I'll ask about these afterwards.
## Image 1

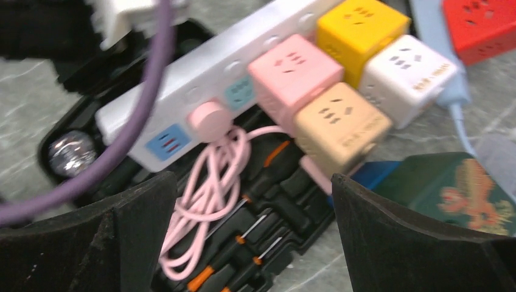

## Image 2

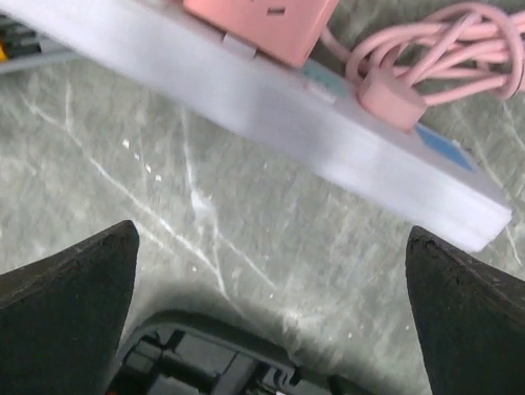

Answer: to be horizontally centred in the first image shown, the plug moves left.
